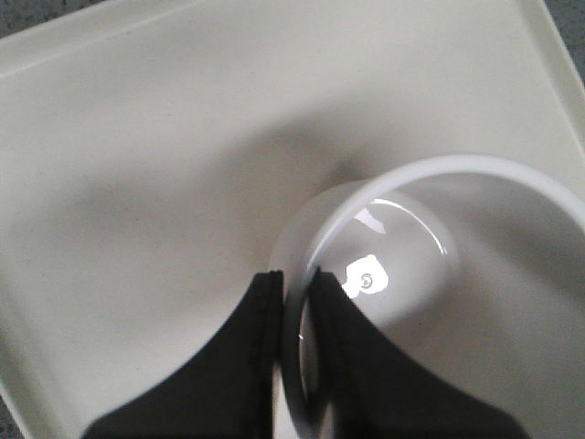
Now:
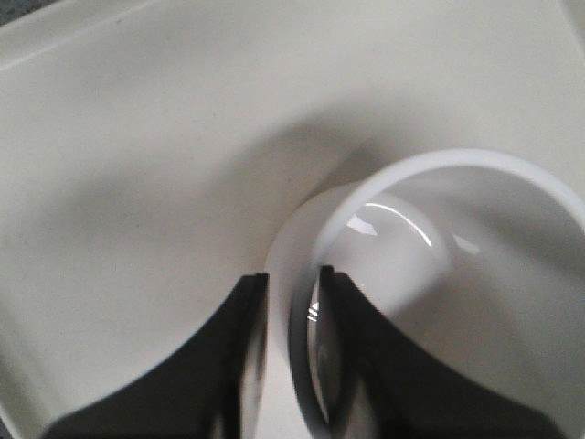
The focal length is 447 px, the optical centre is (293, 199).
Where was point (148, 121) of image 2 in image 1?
[152, 120]
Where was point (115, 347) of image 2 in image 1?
[111, 332]
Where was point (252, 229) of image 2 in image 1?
[246, 226]
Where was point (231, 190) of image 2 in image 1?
[228, 189]
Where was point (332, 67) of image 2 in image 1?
[327, 77]
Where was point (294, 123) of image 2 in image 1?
[290, 128]
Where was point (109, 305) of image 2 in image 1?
[107, 293]
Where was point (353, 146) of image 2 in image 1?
[344, 152]
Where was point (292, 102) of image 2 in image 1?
[289, 109]
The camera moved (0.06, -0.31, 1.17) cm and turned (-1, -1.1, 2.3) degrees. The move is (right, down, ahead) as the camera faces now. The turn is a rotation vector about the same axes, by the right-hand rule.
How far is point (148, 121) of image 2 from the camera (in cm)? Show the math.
Match in image 1: (152, 120)
Lens distortion: small
Corrected for the turn = (152, 120) rotated by (1, 1.1, -2.3) degrees = (158, 118)
Shift in x = 158 - 148 = 10 px
Pixels from centre = 158 - 293 = -135 px
Depth = (focal length * move right - pixels from centre * move ahead) / shift = (447 * 0.06 - (-135) * 1.17) / 10 = (26.82 - (-157.95)) / 10 = 184.77 / 10 = 18.5 cm
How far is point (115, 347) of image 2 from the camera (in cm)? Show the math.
Match in image 1: (111, 332)
Lens distortion: small
Corrected for the turn = (111, 332) rotated by (1, 1.1, -2.3) degrees = (127, 330)
Shift in y = 330 - 347 = -17 px
Pixels from centre = 330 - 199 = 131 px
Depth = (focal length * move down - pixels from centre * move ahead) / shift = (447 * (-0.31) - 131 * 1.17) / (-17) = (-138.57 - 153.27) / (-17) = -291.84 / (-17) = 17.2 cm
